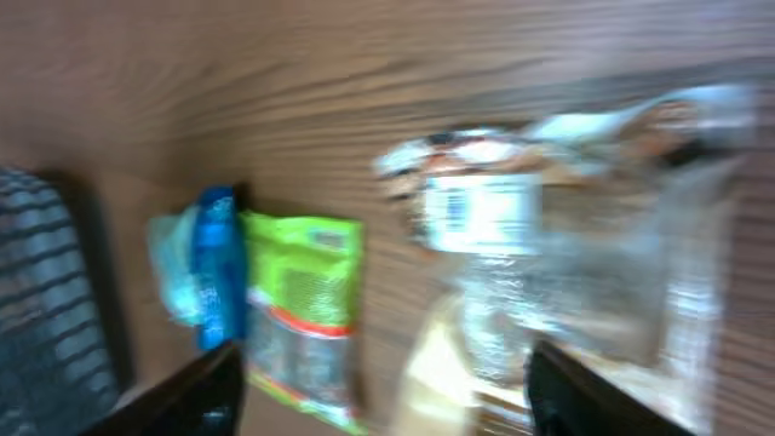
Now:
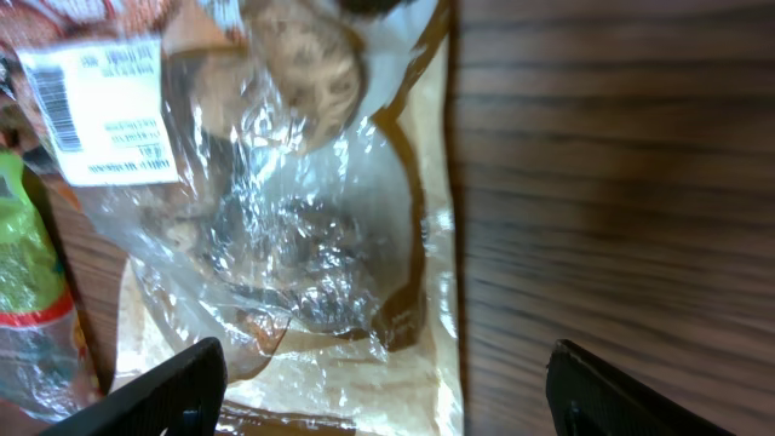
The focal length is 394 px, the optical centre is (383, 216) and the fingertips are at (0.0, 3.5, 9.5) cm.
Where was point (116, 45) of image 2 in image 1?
[508, 178]
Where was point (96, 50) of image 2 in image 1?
[493, 179]
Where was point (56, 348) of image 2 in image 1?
[340, 358]
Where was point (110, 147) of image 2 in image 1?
[490, 232]
